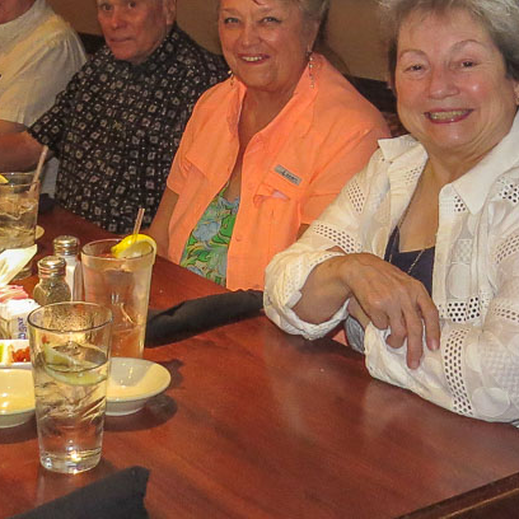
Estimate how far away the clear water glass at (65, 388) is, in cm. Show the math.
Endpoints: (69, 301), (69, 474)
Real span ≈ 18.1 cm
Span in pixels = 474 - 301 = 173 px
Focal length ≈ 1100 px
Distance = focal length · real span / span in pixels = 1100 · 18.1 / 173 = 115.1 cm
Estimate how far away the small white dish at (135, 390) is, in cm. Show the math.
Endpoints: (107, 383), (171, 383)
Real span ≈ 7.7 cm
Span in pixels = 171 - 107 = 64 px
Distance = focal length · real span / span in pixels = 1100 · 7.7 / 64 = 132.3 cm
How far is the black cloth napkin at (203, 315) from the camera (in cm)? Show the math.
Endpoints: (145, 332), (263, 295)
Real span ≈ 17.7 cm
Span in pixels = √((263 - 145)² + (332 - 295)²) = 124 px
Distance = focal length · real span / span in pixels = 1100 · 17.7 / 124 = 157.0 cm
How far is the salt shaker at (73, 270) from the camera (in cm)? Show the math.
Endpoints: (68, 235), (72, 299)
Real span ≈ 9.4 cm
Span in pixels = √((72 - 68)² + (299 - 235)²) = 64 px
Distance = focal length · real span / span in pixels = 1100 · 9.4 / 64 = 161.6 cm
